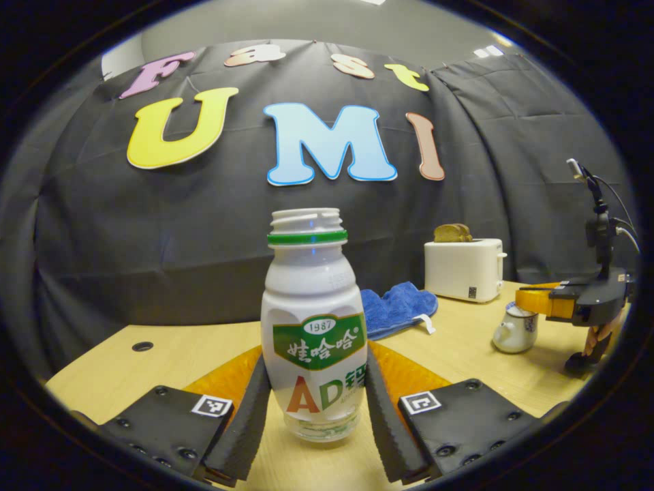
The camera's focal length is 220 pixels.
Q1. Depth estimate for the point at (x=219, y=401), please. Roughly is fine.
A1. approx. 6 centimetres

Q2. depth from camera for the point at (x=302, y=395)
Roughly is fine.
A2. approx. 9 centimetres

Q3. Which is at less depth: the point at (x=232, y=387) or the point at (x=360, y=356)?
A3. the point at (x=232, y=387)

Q4. How far away does the point at (x=246, y=379) sit from the point where this was shot? Roughly is fine.
A4. approx. 8 centimetres

Q5. Estimate the camera's range to the point at (x=332, y=243). Roughly is fine.
A5. approx. 9 centimetres

Q6. Where along the depth axis is the point at (x=319, y=322), counting from the camera? Roughly is fine.
A6. approx. 8 centimetres

Q7. Next, the distance between the point at (x=219, y=401) and the point at (x=319, y=322). Roughly is fine.
A7. approx. 6 centimetres

